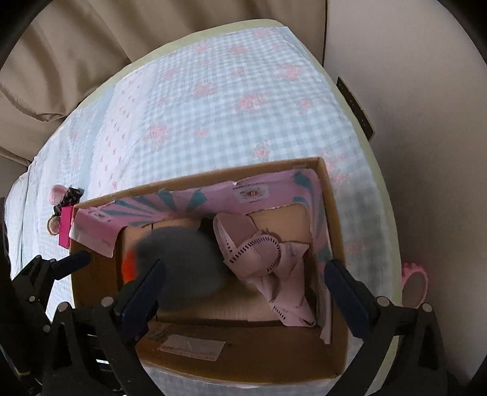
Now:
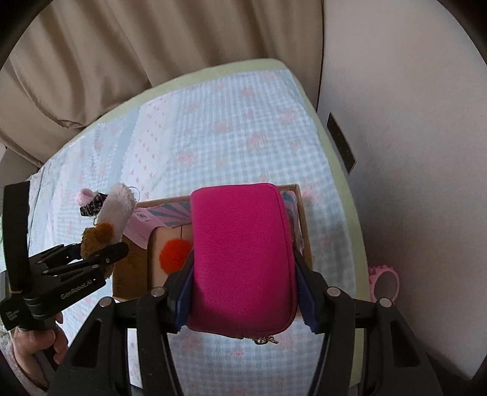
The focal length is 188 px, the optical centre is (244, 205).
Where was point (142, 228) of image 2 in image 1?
[106, 231]
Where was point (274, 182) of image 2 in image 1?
[277, 155]
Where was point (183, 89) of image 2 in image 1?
[162, 57]
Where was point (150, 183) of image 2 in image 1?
[118, 170]
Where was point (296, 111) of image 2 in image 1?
[301, 66]
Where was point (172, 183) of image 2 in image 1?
[142, 167]
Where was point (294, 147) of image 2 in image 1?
[302, 107]
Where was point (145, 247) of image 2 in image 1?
[109, 254]
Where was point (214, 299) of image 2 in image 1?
moved
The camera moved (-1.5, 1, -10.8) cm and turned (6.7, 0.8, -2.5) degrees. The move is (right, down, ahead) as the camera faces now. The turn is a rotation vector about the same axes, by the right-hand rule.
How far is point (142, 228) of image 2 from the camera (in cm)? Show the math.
Same point in image 1: (106, 231)
Lens distortion: too large to triangulate
Depth by eye ≈ 31.7 cm
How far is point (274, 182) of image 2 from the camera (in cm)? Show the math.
Same point in image 1: (277, 155)
Lens distortion: small
Corrected for the turn = (277, 155) rotated by (-6.7, -0.8, 2.5) degrees = (275, 179)
Parallax in y = 179 − 182 = -3 px, too small to triangulate
Depth by eye ≈ 33.8 cm
